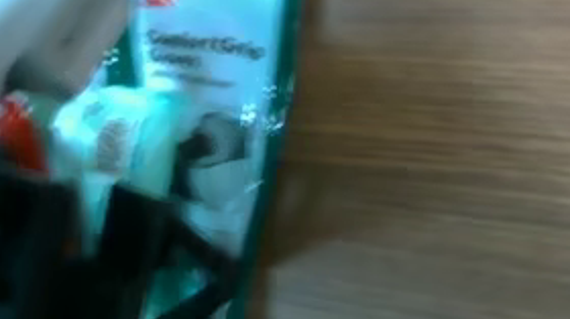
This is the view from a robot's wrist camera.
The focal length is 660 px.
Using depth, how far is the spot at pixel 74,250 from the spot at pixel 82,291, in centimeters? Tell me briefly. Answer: The estimated distance from the spot at pixel 82,291 to the spot at pixel 74,250 is 1.2cm.
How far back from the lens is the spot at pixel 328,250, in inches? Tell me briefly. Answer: In camera coordinates, the spot at pixel 328,250 has a depth of 10.0in.
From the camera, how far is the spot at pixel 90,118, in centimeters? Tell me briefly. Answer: Measured from the camera, the spot at pixel 90,118 is 23.1cm away.
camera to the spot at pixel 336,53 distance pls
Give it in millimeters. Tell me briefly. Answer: In camera coordinates, the spot at pixel 336,53 has a depth of 248mm.
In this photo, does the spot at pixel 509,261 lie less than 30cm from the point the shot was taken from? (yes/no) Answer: Yes
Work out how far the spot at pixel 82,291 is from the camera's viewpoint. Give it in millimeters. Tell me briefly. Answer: The distance from the camera to the spot at pixel 82,291 is 187mm.
